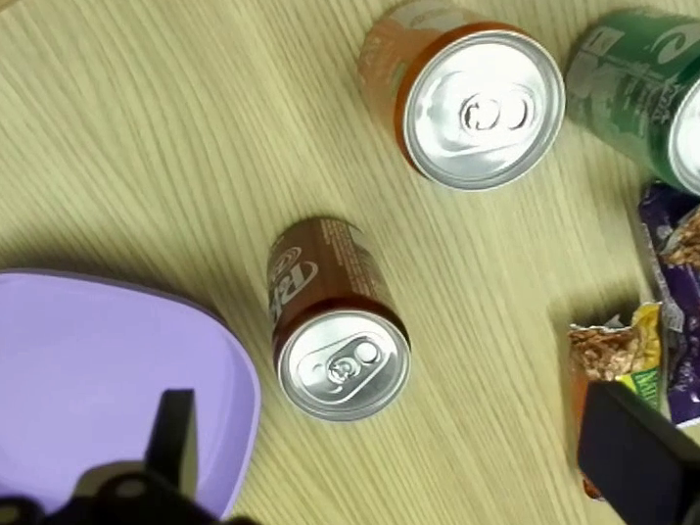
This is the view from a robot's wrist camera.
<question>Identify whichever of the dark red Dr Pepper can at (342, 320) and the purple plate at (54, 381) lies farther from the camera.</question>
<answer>the purple plate</answer>
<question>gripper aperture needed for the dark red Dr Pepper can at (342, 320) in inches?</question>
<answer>2.1 inches</answer>
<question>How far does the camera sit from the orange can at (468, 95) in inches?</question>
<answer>9.4 inches</answer>
